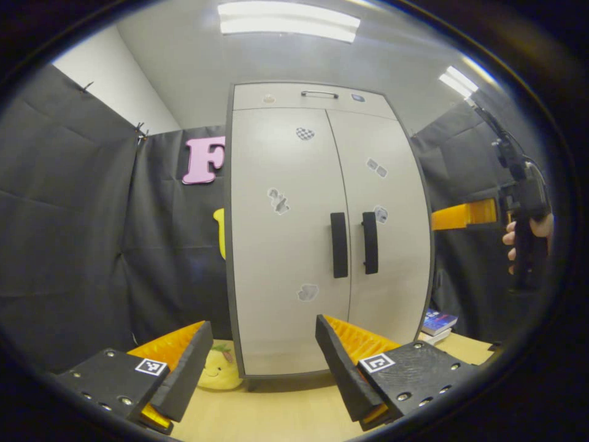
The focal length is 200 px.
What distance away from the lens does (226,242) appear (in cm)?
38.8

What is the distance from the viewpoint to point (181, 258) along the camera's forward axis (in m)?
0.846

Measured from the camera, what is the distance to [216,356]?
475 mm

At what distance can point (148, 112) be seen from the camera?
1.364 meters

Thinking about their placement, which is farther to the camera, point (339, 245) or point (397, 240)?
point (397, 240)

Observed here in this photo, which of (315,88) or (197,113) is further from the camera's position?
(197,113)

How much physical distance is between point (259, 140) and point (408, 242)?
1.529ft

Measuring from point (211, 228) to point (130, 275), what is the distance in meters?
0.574

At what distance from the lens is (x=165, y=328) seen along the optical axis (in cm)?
76.5

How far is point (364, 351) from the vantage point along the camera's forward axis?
85mm

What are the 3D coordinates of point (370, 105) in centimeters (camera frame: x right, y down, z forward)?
(26.3, -40.9, 48.9)

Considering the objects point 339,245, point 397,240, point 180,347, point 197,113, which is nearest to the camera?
point 180,347

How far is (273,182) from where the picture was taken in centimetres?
41.4

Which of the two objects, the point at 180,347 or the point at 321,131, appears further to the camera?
the point at 321,131

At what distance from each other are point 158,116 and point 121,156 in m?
1.436

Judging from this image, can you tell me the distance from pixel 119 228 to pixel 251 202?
86.8 centimetres

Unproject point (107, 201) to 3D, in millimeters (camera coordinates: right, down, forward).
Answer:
(-903, -116, 631)

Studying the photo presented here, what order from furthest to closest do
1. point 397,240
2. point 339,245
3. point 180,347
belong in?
point 397,240 > point 339,245 > point 180,347

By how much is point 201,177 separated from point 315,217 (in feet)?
2.547

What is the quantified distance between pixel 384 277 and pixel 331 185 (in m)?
0.278

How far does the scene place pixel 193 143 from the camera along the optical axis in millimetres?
941

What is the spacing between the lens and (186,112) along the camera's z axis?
2005 millimetres

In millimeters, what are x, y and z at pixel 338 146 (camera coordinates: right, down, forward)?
(115, -207, 448)
